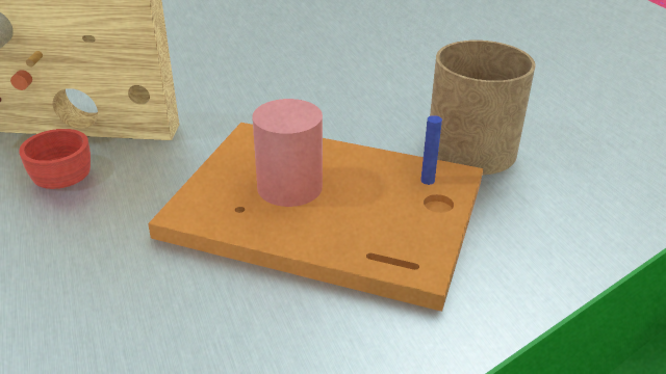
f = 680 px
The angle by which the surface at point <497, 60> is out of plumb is 0 degrees.
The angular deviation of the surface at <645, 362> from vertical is 90 degrees.
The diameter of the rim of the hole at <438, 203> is 22 mm.
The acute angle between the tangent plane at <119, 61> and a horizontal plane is 90 degrees.
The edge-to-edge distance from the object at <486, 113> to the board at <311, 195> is 8 mm.
